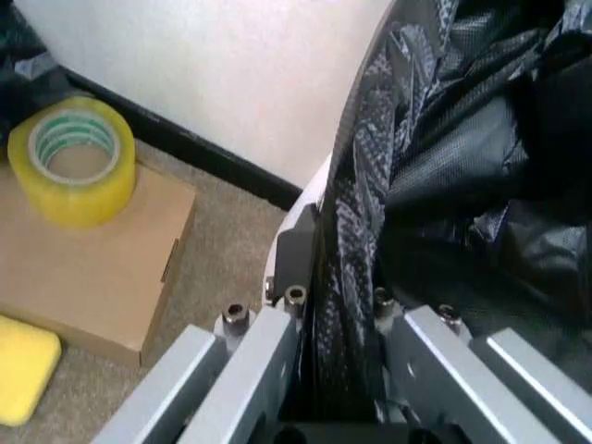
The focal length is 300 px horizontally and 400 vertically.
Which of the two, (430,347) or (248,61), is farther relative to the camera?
(248,61)

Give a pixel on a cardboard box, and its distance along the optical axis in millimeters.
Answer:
(93, 267), 344 millimeters

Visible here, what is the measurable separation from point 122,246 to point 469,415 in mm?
393

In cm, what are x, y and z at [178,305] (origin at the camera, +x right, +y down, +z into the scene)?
(-16.4, 8.6, 41.8)

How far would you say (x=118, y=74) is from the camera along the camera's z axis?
1.439 ft

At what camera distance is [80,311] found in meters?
0.322

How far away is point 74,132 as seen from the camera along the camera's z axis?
14.79 inches

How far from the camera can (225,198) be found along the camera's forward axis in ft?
1.710

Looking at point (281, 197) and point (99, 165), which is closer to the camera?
point (99, 165)

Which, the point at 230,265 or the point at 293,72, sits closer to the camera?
the point at 293,72

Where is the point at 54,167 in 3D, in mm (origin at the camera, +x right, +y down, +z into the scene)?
(-296, -51, 363)

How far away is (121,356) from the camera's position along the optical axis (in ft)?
1.139

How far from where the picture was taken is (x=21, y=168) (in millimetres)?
311

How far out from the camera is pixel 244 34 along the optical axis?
376mm

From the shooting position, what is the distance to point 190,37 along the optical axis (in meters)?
0.388

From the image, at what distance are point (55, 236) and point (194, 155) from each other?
0.721 feet

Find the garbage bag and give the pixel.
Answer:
(344, 277)

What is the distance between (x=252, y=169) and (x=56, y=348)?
1.042 ft

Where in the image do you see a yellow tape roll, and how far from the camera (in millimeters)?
(72, 156), 378 millimeters

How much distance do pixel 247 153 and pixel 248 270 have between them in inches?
5.74
